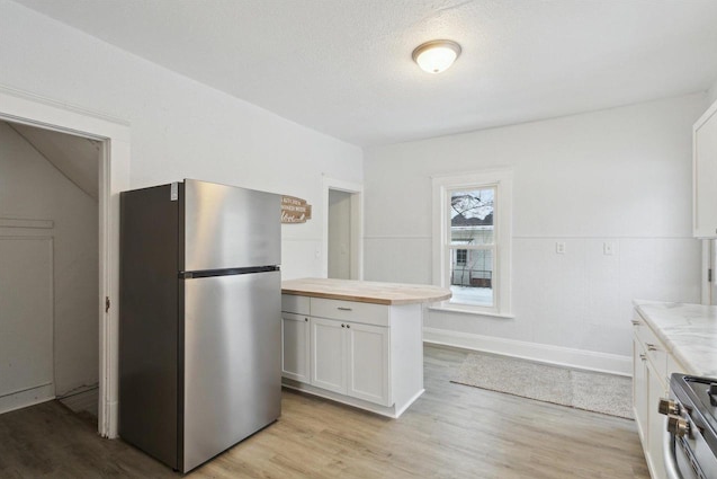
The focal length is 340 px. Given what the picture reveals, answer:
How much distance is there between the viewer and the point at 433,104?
3.26 metres

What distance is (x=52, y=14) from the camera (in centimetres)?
195

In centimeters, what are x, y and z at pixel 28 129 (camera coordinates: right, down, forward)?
(-256, -86, 267)

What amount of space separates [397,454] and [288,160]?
289 cm

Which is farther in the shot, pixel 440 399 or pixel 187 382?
pixel 440 399

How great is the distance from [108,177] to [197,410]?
1583 millimetres

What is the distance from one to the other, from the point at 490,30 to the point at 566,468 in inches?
103

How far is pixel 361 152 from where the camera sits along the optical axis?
4867 mm

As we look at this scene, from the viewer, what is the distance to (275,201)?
2462 mm

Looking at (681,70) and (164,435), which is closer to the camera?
(164,435)

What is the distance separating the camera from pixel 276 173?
3570 millimetres

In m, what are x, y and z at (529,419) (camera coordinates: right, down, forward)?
(1.25, 1.31, 2.49)

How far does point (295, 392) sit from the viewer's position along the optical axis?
2972mm

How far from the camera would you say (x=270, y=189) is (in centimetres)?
351

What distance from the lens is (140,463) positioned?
6.55 ft

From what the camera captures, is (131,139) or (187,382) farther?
(131,139)

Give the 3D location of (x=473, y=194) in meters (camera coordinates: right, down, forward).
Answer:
(1.38, -0.54, 4.13)

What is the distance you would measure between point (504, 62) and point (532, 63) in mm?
208

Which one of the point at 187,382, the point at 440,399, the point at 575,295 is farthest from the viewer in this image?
the point at 575,295

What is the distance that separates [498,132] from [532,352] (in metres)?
2.46

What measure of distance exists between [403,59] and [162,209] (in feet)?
6.14

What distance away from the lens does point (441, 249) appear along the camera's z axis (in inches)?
169

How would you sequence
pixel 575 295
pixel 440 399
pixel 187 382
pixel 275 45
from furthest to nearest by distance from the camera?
pixel 575 295 > pixel 440 399 > pixel 275 45 > pixel 187 382
